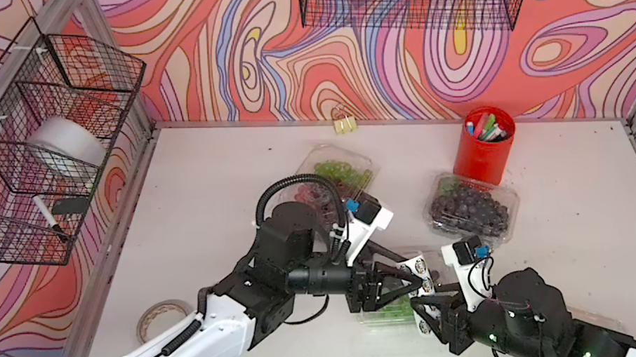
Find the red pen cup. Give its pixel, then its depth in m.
(486, 134), 1.069 m
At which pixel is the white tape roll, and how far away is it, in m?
(67, 137), 0.750 m
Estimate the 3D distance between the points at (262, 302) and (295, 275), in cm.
7.0
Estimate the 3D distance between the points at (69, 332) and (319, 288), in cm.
58.8
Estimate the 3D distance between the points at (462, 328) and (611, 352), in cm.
17.7
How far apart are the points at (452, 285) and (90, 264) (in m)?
0.740
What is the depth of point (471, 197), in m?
1.017
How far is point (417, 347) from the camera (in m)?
0.893
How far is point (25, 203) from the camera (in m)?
0.759
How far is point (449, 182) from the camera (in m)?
1.052
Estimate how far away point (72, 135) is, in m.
0.754
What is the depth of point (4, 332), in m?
0.792
